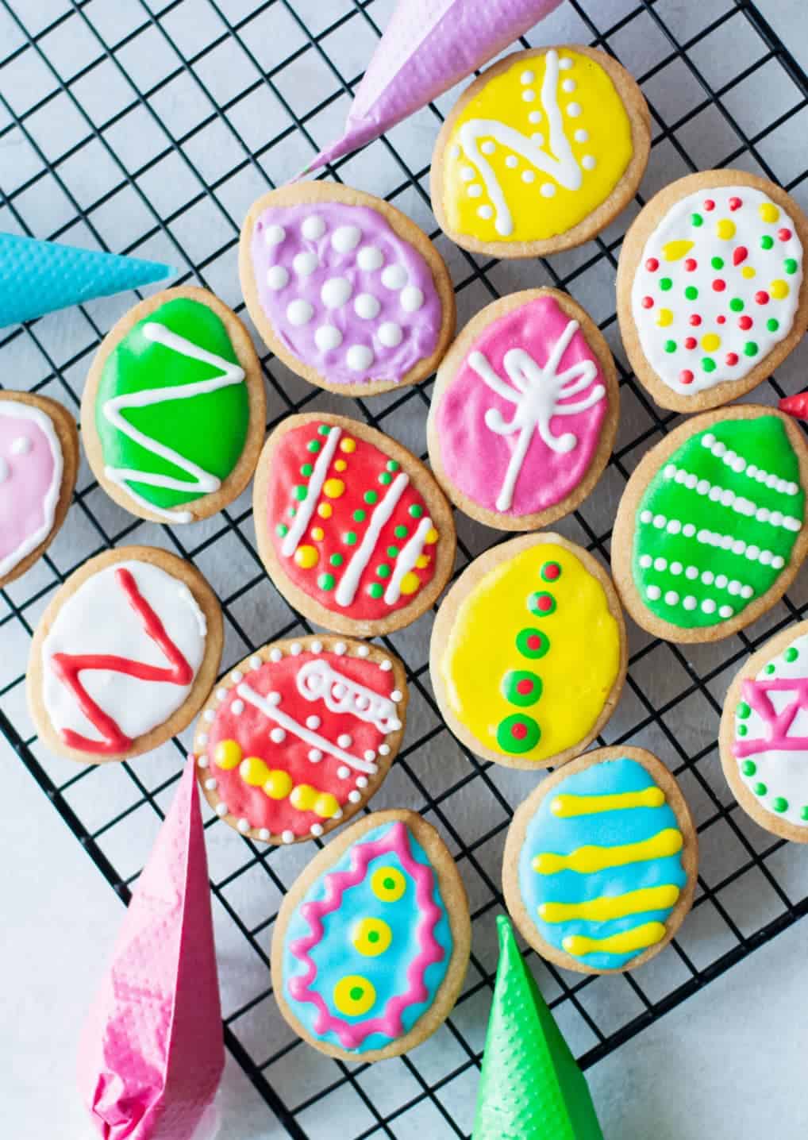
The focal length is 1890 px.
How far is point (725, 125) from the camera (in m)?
0.534
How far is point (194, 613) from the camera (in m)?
0.518
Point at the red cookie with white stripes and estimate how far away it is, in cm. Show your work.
Pixel: (351, 525)
Edges: (282, 422), (413, 620)
Size in the image = √((413 - 282)² + (620 - 422)²) = 237 px
Physical size ≈ 6.4 cm
Depth = focal length · physical size / size in the image = 1890 · 6.4 / 237 = 51.0 cm
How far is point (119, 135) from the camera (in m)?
0.545
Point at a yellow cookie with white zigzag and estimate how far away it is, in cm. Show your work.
Pixel: (540, 152)
Edges: (447, 232), (629, 76)
Size in the image = √((629 - 447)² + (232 - 76)²) = 240 px
Physical size ≈ 6.5 cm
Depth = focal length · physical size / size in the image = 1890 · 6.5 / 240 = 51.2 cm
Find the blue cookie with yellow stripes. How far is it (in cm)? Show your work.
Pixel: (601, 862)
Edges: (573, 969), (630, 748)
Size in the image = √((630 - 573)² + (969 - 748)²) = 228 px
Physical size ≈ 6.2 cm
Depth = focal length · physical size / size in the image = 1890 · 6.2 / 228 = 51.4 cm
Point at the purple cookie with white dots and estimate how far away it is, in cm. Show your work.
Pixel: (344, 287)
Edges: (253, 206), (433, 369)
Size in the image = √((433 - 253)² + (369 - 206)²) = 243 px
Physical size ≈ 6.6 cm
Depth = focal length · physical size / size in the image = 1890 · 6.6 / 243 = 51.3 cm
